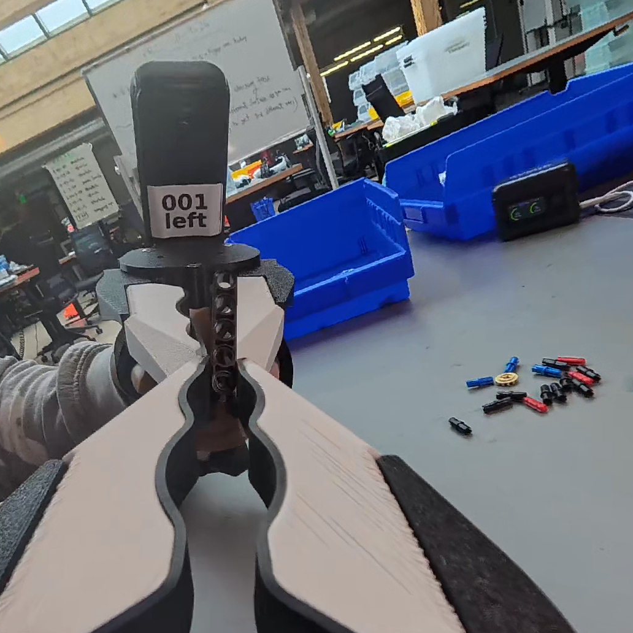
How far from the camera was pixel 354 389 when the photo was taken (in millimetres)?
403

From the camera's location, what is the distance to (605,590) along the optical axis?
187mm

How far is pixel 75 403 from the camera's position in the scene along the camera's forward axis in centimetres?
35.7

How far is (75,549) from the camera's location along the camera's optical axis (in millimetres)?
65

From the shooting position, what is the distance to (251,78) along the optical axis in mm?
2478

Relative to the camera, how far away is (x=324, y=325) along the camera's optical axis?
0.558m

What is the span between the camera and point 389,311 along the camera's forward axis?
0.542m

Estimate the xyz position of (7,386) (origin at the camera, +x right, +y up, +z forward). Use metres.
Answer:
(-0.273, -0.060, 0.392)

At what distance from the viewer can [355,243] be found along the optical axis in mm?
797

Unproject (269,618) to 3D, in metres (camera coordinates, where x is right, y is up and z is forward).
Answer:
(-0.007, -0.045, 0.067)

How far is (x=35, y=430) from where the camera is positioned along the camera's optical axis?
37.1cm

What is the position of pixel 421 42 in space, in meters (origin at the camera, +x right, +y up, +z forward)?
(0.712, 2.010, 4.453)
